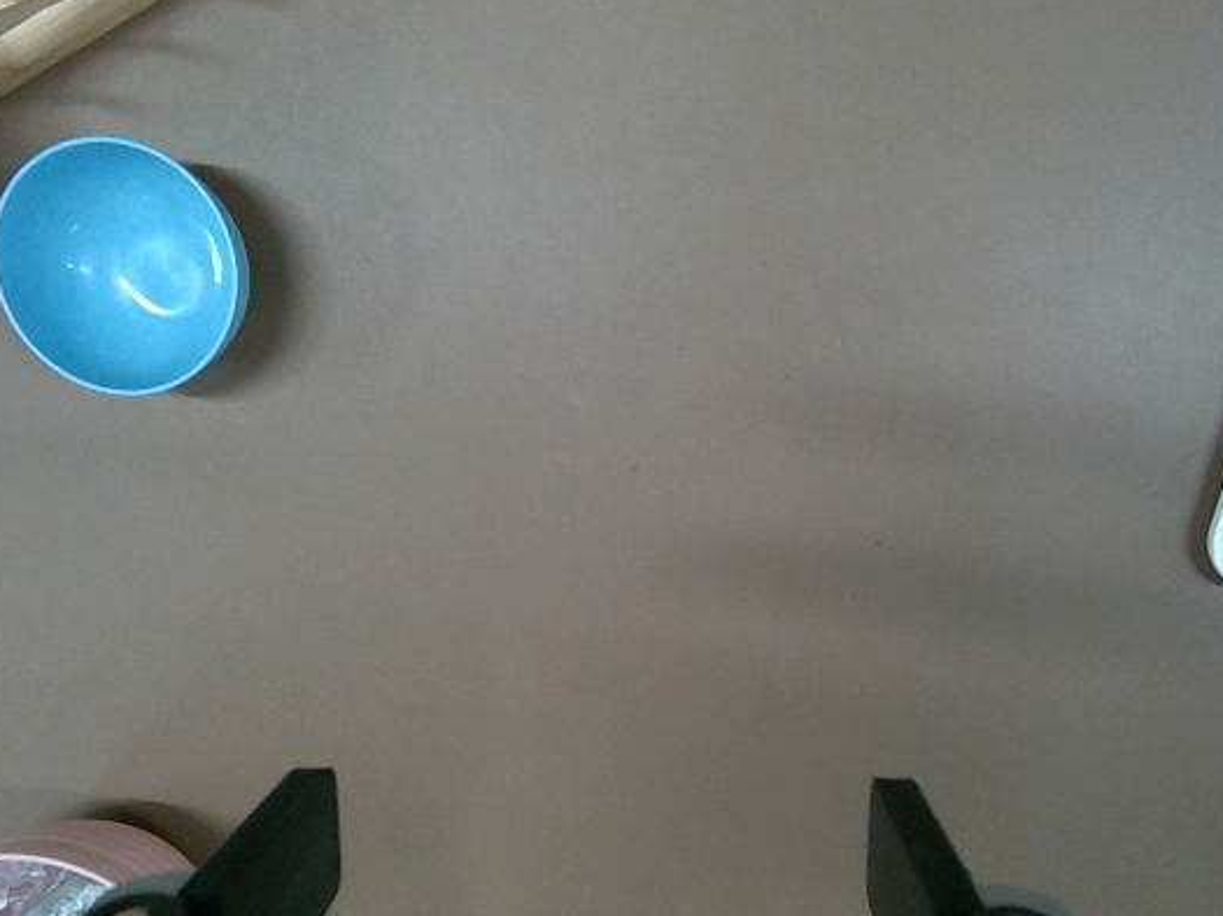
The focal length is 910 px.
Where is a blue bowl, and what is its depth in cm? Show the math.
Position in the image: (117, 266)
Endpoints: (32, 348), (198, 182)
Apparent size = √((198 − 32)² + (348 − 182)²) = 235 px
True size ≈ 13.0 cm
Distance = focal length × true size / apparent size = 910 × 13.0 / 235 = 50.3 cm
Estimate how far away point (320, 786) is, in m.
0.145
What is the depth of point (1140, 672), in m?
0.574
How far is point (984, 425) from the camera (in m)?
0.542
